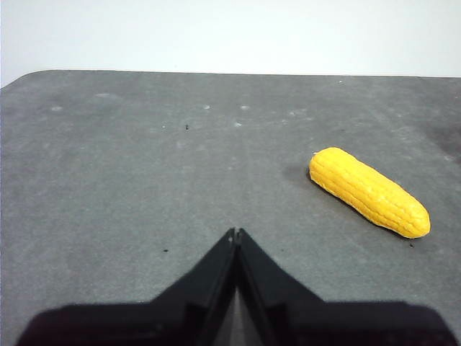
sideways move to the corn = right: 128mm
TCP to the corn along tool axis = 167mm
